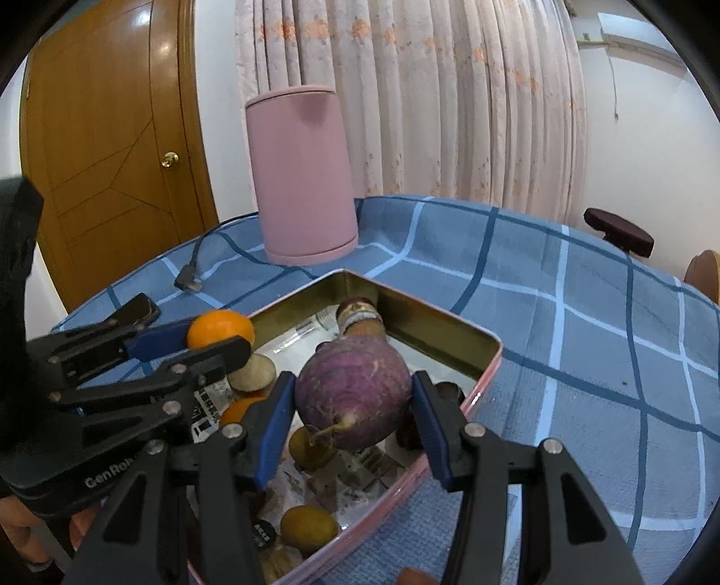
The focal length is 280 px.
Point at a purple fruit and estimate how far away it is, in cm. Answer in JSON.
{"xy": [353, 390], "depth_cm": 9.4}
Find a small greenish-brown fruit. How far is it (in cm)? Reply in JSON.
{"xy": [308, 528], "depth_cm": 9.1}
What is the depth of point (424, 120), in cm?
93.8
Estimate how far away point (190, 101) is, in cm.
64.6
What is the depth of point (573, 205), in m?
1.609
